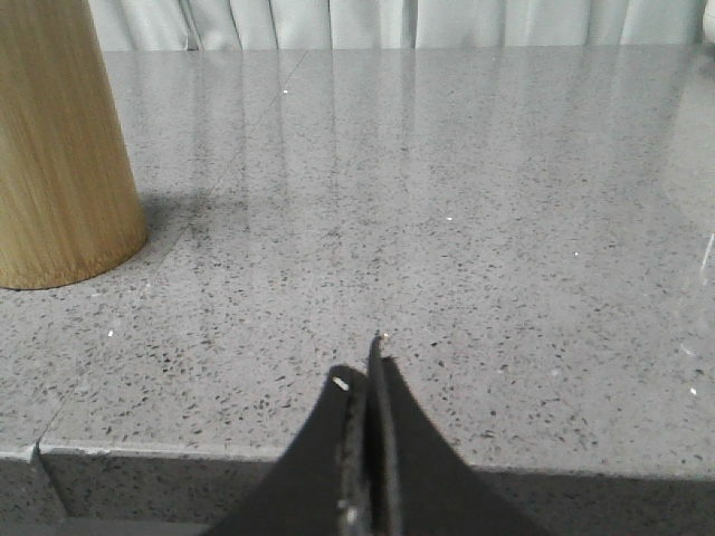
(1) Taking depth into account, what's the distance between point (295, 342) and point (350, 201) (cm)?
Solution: About 13.3 cm.
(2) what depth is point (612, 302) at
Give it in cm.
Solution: About 24.2 cm.
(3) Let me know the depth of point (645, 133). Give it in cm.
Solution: About 42.1 cm.
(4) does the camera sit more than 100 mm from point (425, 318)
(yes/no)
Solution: Yes.
